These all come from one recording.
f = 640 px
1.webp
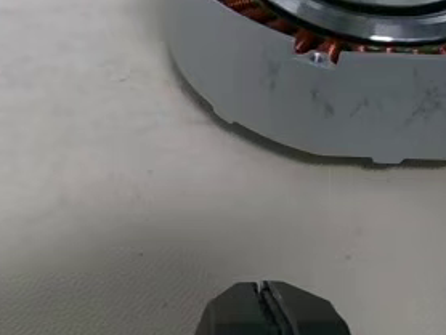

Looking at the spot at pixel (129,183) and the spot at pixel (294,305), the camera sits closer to the spot at pixel (294,305).
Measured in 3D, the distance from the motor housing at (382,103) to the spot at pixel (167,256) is 4.8 centimetres.
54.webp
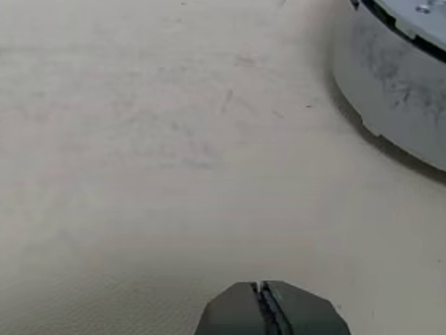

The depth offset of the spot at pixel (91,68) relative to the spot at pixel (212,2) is -2.9 centimetres.
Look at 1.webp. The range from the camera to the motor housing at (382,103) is 11.7 centimetres.
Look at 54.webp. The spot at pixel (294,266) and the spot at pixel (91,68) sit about 7.9 centimetres from each other.
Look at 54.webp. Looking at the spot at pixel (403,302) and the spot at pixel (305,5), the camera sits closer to the spot at pixel (403,302).
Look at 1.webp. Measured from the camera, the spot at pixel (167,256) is 11.5 centimetres away.
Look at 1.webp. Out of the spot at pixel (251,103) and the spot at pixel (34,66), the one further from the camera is the spot at pixel (34,66).
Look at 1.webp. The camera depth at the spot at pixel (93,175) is 12.8 centimetres.
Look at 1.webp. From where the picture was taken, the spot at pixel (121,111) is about 14.2 centimetres away.
